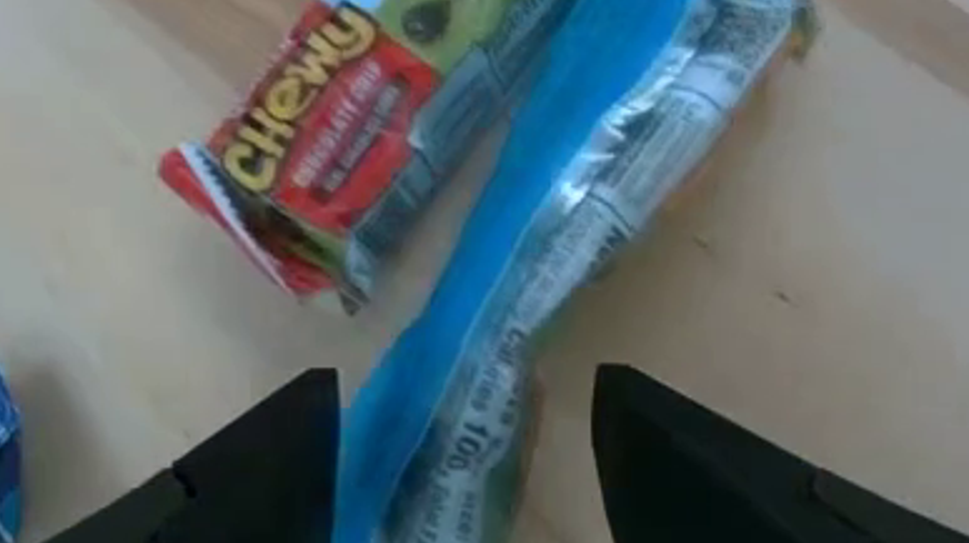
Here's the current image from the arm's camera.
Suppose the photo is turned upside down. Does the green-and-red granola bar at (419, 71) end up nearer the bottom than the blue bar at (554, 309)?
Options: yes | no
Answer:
yes
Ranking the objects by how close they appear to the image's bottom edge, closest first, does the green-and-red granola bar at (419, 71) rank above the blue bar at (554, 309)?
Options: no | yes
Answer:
no
